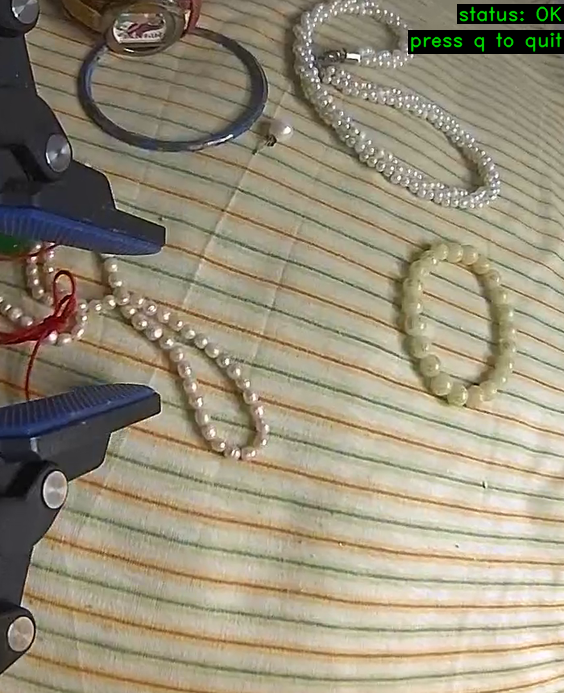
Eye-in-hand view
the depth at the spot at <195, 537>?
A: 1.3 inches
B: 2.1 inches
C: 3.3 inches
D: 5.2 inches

D

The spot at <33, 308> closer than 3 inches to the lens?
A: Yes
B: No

B

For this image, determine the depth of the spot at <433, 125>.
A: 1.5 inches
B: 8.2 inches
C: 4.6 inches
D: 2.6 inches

B

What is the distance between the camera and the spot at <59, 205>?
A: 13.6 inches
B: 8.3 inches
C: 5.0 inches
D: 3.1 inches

D

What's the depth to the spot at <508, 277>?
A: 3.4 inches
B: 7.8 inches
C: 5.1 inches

B

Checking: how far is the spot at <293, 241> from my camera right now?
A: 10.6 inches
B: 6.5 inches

B

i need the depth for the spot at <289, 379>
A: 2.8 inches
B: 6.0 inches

B

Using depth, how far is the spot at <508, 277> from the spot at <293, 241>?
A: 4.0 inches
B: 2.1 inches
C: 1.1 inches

A

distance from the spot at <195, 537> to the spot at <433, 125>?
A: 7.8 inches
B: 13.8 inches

A

